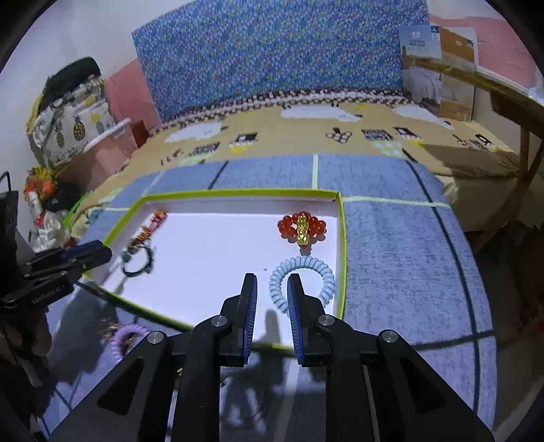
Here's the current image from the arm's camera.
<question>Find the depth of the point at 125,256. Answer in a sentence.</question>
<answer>In this image, the depth of the point at 125,256 is roughly 218 mm.</answer>
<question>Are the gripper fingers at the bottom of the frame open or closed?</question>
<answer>Open, with a gap between them</answer>
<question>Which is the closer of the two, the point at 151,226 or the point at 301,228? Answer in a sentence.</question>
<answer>Looking at the point at 151,226 and the point at 301,228, the camera sits closer to the point at 301,228.</answer>
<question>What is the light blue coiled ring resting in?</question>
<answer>It's in the white tray with the green rim.</answer>
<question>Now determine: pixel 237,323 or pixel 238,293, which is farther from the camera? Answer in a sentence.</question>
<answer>Between pixel 238,293 and pixel 237,323, the one that lies farther from the camera is pixel 238,293.</answer>
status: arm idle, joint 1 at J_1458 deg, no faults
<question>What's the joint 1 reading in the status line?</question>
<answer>J_1458 deg</answer>
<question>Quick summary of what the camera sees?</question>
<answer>A black two-fingered gripper is held over a patterned blue surface with a shallow tray and several small accessories, with more patterned fabric behind.</answer>
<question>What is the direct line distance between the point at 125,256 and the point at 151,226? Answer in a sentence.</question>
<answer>A string stretched from the point at 125,256 to the point at 151,226 would measure 58 mm.</answer>
